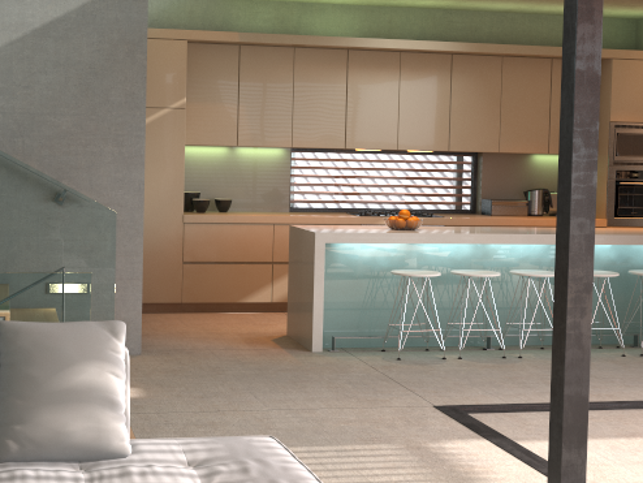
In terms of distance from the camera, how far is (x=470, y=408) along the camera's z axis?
6.97m

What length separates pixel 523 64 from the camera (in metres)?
11.4

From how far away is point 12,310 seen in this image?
4.69m

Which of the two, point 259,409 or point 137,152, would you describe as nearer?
point 259,409

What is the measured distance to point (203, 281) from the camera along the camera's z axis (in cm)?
1048

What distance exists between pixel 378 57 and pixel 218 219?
221 centimetres

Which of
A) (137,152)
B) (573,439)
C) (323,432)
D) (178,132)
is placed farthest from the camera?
(178,132)

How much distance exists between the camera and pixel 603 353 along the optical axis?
9.06 meters

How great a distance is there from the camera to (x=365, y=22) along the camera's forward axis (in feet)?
37.1

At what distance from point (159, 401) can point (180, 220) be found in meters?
3.75

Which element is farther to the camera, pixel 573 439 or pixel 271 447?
pixel 573 439

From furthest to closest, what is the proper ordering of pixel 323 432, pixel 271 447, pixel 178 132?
pixel 178 132 → pixel 323 432 → pixel 271 447

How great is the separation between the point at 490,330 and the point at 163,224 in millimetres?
3252

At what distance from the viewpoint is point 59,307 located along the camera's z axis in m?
4.74

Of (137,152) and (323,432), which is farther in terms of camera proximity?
(137,152)

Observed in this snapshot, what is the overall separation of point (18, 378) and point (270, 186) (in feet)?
23.8

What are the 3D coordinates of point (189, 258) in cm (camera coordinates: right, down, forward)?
(-120, 15, 1042)

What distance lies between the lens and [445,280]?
9085 mm

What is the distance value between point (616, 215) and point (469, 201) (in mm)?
1448

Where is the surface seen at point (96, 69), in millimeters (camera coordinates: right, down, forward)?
(-1598, -1223, 8065)

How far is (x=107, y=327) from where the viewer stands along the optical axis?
13.8ft

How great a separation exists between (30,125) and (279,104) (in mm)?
3272

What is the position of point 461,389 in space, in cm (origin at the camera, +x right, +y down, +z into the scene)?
(89, 95, 748)
